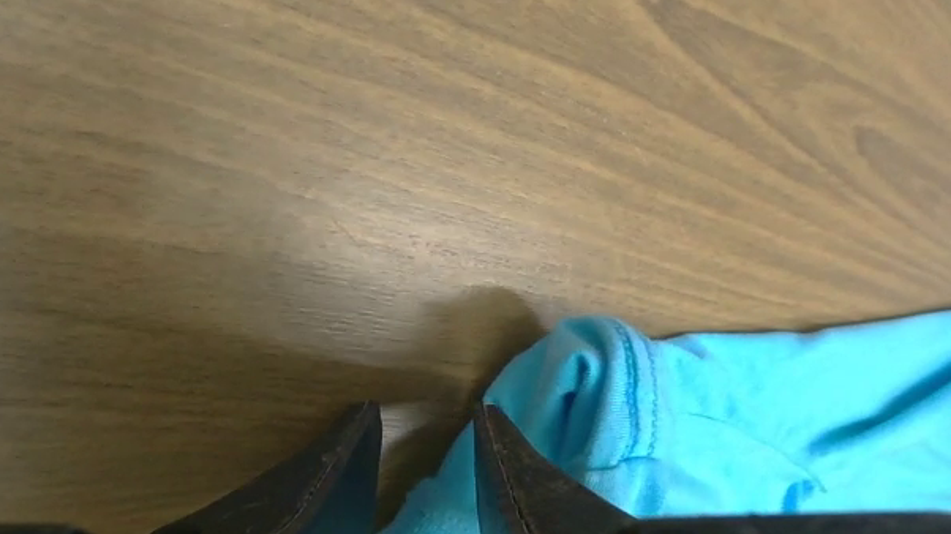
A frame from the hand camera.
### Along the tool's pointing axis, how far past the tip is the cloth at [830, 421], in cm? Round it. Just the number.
6

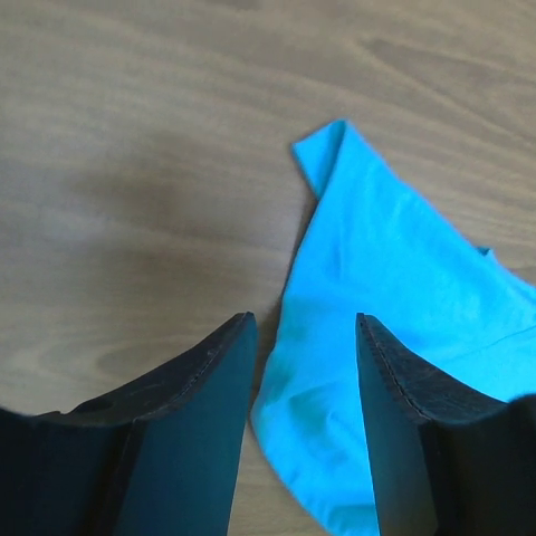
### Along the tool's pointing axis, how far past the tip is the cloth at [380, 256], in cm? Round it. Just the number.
7

